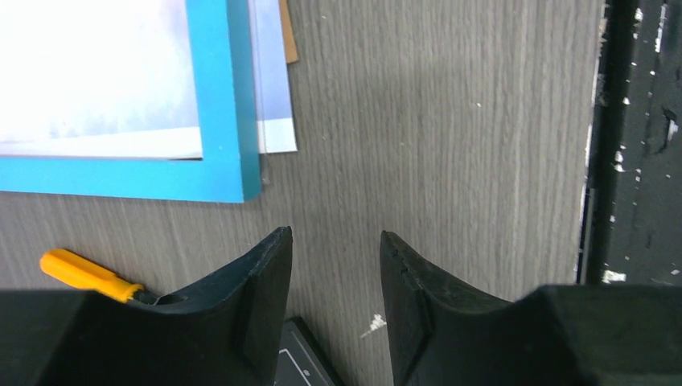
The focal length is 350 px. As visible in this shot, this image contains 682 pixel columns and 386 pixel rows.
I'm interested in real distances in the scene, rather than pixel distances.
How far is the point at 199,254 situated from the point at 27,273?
0.15 metres

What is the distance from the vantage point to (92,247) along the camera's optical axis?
23.7 centimetres

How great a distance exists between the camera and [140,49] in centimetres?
18.5

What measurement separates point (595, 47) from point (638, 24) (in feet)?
0.05

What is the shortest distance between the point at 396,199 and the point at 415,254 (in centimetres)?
6.9

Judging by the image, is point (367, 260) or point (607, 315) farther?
point (367, 260)

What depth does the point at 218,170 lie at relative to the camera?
17.4cm

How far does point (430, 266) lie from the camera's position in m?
0.10

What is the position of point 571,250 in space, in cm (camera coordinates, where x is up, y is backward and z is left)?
(-2.7, -16.7, -11.2)

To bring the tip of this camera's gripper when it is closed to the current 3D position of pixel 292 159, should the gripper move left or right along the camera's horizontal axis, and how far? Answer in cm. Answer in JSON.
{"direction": "left", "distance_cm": 2.4}

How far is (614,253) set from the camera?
6.37 inches

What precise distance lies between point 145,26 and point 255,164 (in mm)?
93

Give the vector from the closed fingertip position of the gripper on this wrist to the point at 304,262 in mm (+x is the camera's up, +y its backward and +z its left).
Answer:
(-21, -53, 19)

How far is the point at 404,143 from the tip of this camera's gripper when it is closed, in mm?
60

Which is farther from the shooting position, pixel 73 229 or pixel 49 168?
pixel 73 229

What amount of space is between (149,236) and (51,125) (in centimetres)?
8.9

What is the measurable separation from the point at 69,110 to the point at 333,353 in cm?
21.7

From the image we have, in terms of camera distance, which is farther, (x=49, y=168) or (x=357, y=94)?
(x=49, y=168)

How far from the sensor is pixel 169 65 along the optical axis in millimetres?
184

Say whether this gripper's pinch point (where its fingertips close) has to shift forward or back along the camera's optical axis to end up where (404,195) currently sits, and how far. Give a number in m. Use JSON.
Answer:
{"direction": "forward", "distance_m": 0.029}

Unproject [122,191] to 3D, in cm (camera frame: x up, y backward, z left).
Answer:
(0.2, -19.1, 12.1)

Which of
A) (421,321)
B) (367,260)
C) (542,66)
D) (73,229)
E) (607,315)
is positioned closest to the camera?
(607,315)

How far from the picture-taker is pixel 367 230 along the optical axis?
18.8 cm

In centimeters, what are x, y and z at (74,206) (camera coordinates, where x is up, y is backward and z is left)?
(-0.7, -23.1, 17.9)

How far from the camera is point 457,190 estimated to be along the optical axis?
172 mm

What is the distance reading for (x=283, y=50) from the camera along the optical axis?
16.7 cm

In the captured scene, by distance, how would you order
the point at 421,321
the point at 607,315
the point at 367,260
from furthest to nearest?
the point at 367,260 → the point at 421,321 → the point at 607,315
